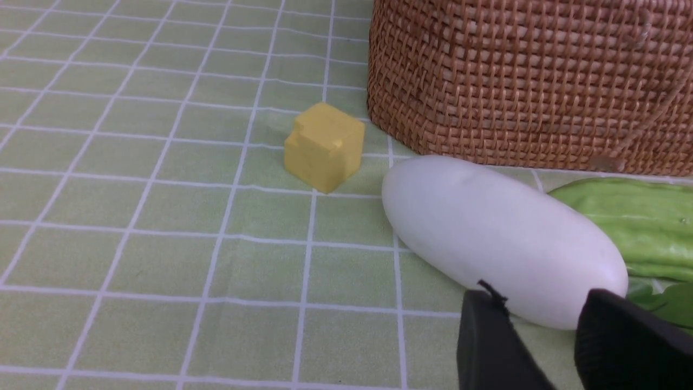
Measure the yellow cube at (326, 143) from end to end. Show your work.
True span ≈ 4.7 cm
Endpoints: (306, 183), (343, 112)
Apparent span = √((343 − 306)² + (183 − 112)²) = 80 px
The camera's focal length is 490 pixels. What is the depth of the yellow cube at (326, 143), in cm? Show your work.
Distance from the camera = focal length × true span ÷ apparent span = 490 × 4.7 ÷ 80 = 28.8 cm
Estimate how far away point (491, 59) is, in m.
0.266
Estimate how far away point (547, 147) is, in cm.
30.5
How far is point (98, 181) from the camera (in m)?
0.280
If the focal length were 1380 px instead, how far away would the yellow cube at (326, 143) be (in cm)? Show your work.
Distance from the camera = focal length × true span ÷ apparent span = 1380 × 4.7 ÷ 80 = 81.1 cm
